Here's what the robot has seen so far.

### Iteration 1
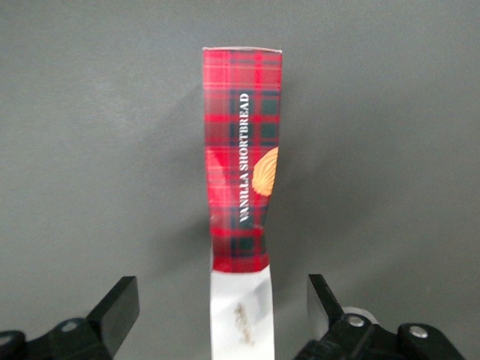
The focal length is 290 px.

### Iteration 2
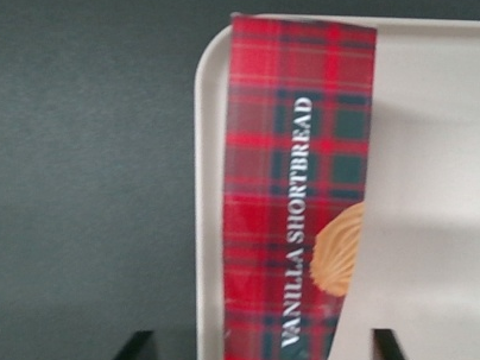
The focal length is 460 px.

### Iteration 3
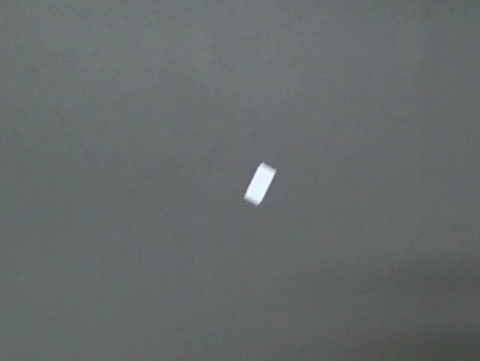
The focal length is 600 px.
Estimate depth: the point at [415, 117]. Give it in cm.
59.3cm.
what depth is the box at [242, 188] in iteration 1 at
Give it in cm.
15.6cm.
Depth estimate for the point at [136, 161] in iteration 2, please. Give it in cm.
23.1cm.
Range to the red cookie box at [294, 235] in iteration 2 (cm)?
12.9cm.
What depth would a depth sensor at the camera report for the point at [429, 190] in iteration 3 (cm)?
59.9cm.
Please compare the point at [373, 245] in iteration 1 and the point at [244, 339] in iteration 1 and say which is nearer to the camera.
The point at [244, 339] in iteration 1.
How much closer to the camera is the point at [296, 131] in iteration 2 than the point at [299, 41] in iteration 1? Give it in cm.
11.2cm.
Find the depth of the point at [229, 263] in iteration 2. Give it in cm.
13.0cm.
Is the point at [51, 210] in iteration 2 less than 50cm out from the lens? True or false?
True.
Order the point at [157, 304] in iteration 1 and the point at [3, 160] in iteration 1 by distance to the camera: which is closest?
The point at [3, 160] in iteration 1.
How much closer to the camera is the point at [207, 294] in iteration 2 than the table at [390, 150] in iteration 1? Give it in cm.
4.5cm.
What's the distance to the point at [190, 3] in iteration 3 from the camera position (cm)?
61.7cm.
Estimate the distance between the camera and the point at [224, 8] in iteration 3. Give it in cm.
61.2cm.
